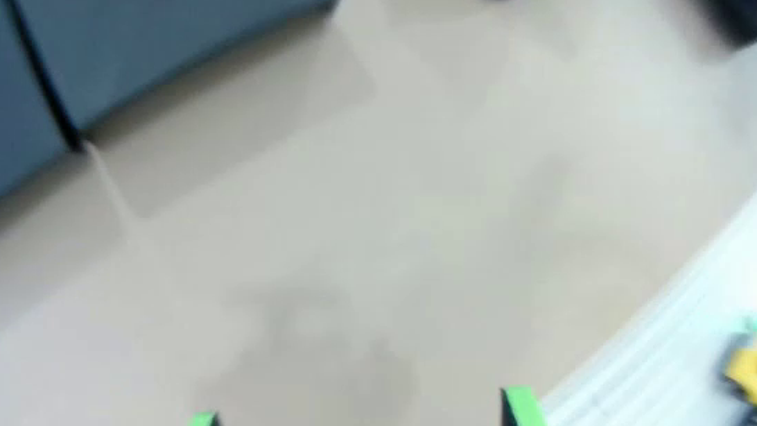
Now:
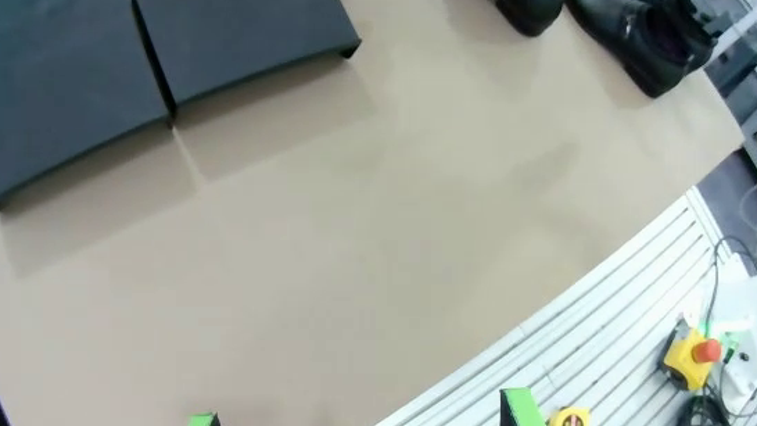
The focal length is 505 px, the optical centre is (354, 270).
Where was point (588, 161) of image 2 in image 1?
[661, 147]
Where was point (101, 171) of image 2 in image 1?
[12, 216]
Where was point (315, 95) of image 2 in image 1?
[284, 75]
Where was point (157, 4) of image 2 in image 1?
out of view
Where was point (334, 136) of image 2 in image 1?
[313, 136]
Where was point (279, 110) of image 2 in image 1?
[233, 103]
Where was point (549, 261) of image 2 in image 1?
[610, 294]
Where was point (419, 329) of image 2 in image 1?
[435, 406]
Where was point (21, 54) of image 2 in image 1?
out of view
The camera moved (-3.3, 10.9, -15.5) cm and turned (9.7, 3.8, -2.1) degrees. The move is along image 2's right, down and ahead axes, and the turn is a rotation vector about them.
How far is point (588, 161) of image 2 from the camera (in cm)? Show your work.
In image 1: (661, 147)
Lens distortion: too large to triangulate
Estimated depth ≈ 61.9 cm
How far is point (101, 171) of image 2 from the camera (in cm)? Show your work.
In image 1: (12, 216)
Lens distortion: too large to triangulate
Estimated depth ≈ 48.9 cm
